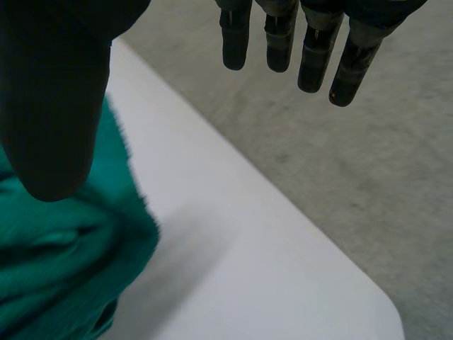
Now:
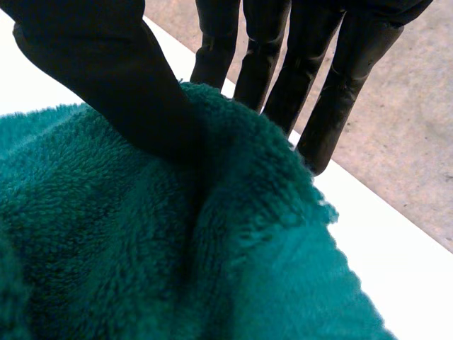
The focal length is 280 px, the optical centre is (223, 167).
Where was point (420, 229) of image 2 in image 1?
[334, 242]
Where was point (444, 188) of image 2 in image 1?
[352, 212]
